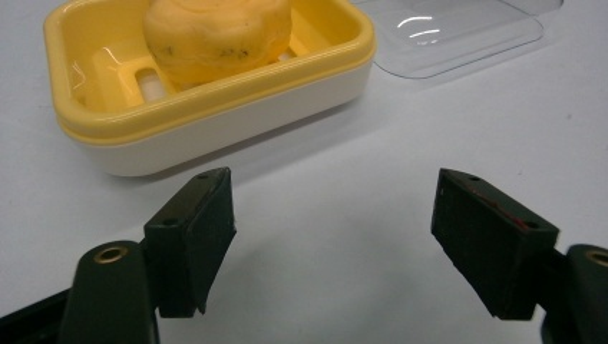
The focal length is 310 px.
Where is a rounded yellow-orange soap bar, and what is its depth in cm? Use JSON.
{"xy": [215, 33], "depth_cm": 11.8}
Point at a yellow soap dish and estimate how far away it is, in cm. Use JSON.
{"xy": [215, 108], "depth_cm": 11.1}
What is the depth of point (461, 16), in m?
0.21
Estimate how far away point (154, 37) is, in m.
0.12
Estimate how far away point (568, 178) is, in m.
0.14
